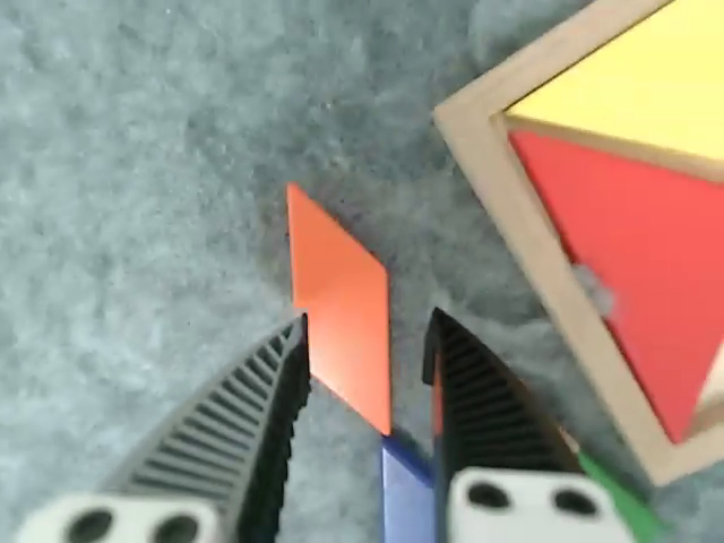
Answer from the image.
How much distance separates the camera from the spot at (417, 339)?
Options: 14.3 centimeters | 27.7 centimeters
14.3 centimeters
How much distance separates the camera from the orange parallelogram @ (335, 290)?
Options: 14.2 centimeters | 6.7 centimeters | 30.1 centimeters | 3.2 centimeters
14.2 centimeters
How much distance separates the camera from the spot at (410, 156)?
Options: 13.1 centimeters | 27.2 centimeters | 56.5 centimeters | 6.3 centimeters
13.1 centimeters
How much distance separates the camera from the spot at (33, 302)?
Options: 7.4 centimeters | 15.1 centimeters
15.1 centimeters
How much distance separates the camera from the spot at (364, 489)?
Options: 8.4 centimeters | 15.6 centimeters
15.6 centimeters
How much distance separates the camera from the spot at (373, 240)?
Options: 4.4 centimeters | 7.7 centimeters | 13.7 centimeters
13.7 centimeters
